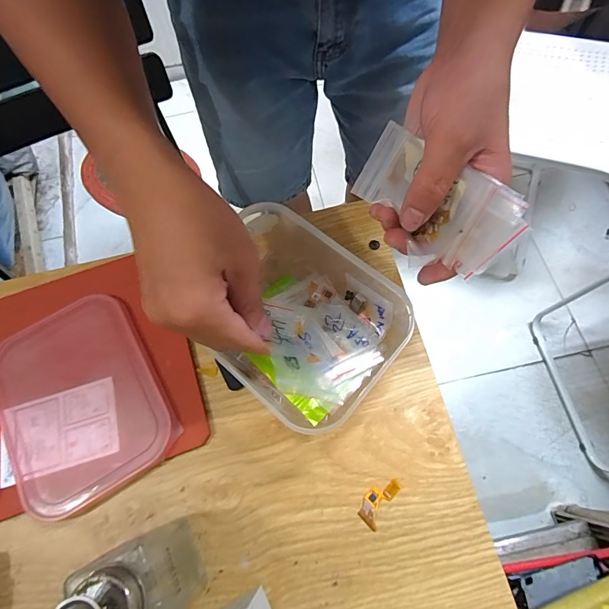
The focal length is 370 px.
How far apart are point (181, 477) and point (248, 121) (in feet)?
1.536

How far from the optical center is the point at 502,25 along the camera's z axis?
0.761ft

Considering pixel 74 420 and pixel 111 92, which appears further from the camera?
pixel 74 420

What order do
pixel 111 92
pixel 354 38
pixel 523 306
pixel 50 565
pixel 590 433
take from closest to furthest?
pixel 111 92 → pixel 50 565 → pixel 354 38 → pixel 590 433 → pixel 523 306

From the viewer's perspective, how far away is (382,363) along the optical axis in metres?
0.310

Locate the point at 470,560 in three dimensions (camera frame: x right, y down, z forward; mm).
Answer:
(120, 184, 267)

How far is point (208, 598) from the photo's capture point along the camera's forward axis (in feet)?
0.880

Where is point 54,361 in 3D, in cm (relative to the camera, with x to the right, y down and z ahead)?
(-22.7, 5.2, 33.7)

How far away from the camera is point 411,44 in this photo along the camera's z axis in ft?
1.563

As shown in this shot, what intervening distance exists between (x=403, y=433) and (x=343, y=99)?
0.490 meters

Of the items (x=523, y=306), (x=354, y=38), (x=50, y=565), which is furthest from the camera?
(x=523, y=306)

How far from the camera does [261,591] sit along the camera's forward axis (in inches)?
10.54

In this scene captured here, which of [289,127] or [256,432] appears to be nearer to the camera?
[256,432]

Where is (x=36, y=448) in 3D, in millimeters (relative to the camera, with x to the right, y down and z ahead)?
(-223, 119, 308)

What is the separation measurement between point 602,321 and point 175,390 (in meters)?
1.196

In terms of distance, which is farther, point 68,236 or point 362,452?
point 68,236

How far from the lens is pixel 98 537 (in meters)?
0.288

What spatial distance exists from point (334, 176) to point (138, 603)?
1198 millimetres

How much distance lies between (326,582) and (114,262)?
337 millimetres

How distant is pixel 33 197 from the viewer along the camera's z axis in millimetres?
1180

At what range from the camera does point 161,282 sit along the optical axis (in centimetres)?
21.6

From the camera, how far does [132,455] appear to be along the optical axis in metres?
0.302

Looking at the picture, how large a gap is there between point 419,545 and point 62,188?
1.424 metres
